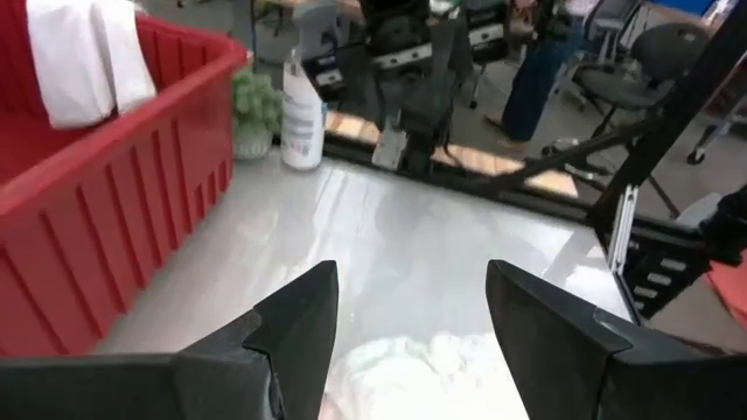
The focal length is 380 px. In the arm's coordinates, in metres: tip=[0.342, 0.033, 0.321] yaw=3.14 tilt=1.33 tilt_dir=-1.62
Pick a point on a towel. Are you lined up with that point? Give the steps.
Towel: at (432, 362)
Going straight down, the gripper lands: below the image
Error right in the image ≈ 0.102 m
Error up in the image ≈ 0.159 m
Image right, in the arm's axes = (cos(yaw), sin(yaw)) = (cos(3.14), sin(3.14)) = (-1.000, 0.002)
Image up, in the arm's axes = (-sin(yaw), cos(yaw)) = (-0.002, -1.000)
Move = error right · image right + error up · image up = 0.102 · (-1.000, 0.002) + 0.159 · (-0.002, -1.000) = (-0.102, -0.159) m
Goal = tip + move = (0.342, 0.033) + (-0.102, -0.159) = (0.240, -0.126) m
Distance to move = √((-0.102)² + (-0.159)²) = 0.189 m
Lined up (within 0.02 m)? 0.189 ≥ 0.02, so no
